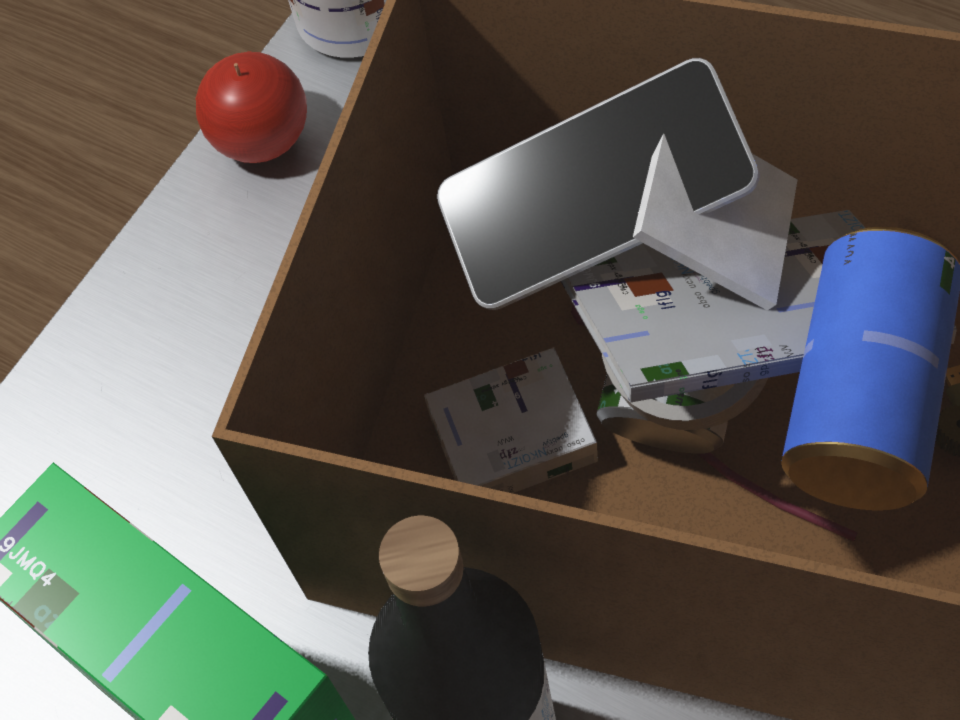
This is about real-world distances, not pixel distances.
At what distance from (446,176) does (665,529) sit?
0.394 meters

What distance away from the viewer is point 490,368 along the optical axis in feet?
3.055

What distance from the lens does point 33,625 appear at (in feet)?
2.159

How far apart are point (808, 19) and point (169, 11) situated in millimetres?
1731

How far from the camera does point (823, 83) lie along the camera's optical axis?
803mm

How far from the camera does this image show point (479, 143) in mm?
942

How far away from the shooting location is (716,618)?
70.5 cm

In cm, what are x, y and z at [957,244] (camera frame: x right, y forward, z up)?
(28.6, 89.5, 6.9)

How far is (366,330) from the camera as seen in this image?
86.4cm

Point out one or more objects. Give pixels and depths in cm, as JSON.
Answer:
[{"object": "can", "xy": [874, 370], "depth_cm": 67.3}, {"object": "tile", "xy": [722, 234], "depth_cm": 75.1}]

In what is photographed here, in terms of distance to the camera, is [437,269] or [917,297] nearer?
[917,297]

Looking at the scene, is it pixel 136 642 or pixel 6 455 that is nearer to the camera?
pixel 136 642

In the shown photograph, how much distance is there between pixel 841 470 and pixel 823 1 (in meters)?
1.673

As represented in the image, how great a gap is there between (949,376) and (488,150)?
12.39 inches

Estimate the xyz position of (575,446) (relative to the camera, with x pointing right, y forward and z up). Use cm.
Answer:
(5.6, 86.9, -5.0)

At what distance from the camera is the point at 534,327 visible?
0.942 m

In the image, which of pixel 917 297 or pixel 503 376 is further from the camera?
pixel 503 376

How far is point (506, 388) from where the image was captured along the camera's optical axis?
891 mm
